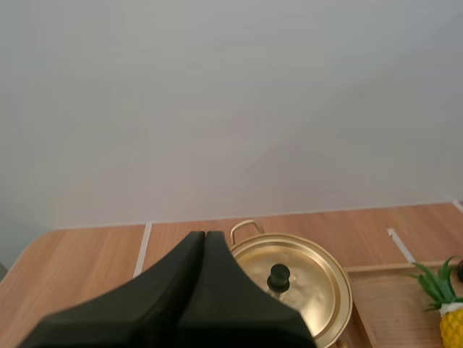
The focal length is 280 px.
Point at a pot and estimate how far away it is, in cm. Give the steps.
Position in the image: (304, 286)
Opposite edges: (259, 234), (347, 323)
Size in the image = √((347 − 259)² + (323 − 234)²) = 125 px
Actual size ≈ 15.7 cm
Distance = focal length × actual size ÷ size in the image = 280 × 15.7 ÷ 125 = 35.2 cm
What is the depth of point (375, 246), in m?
0.479
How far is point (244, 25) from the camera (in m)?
0.356
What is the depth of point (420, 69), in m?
0.404
